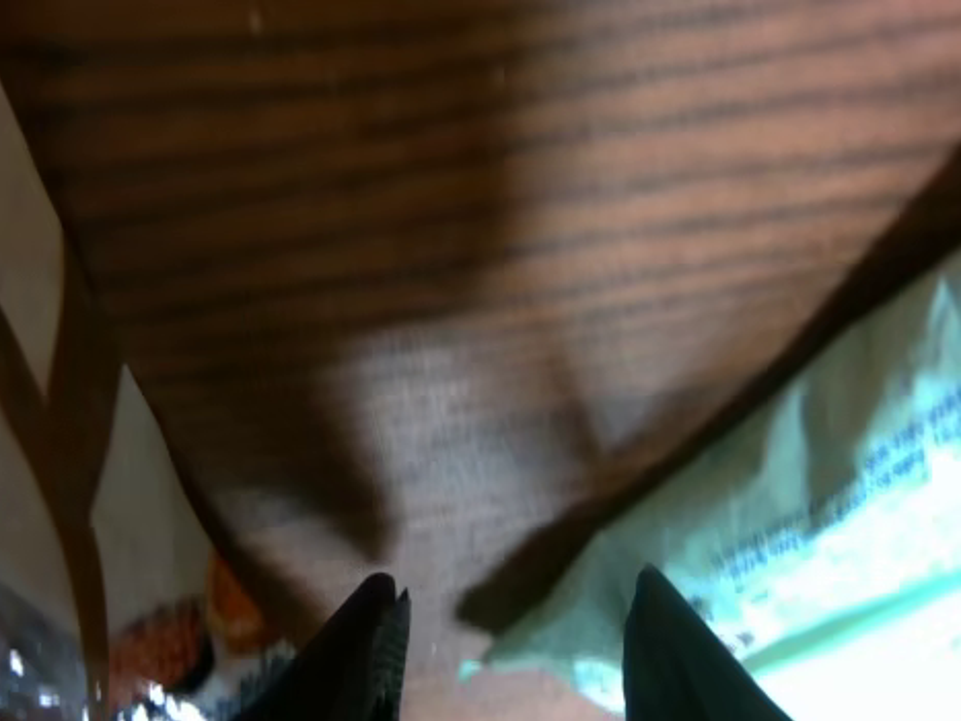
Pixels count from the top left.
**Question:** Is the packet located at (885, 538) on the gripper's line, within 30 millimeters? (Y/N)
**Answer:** N.

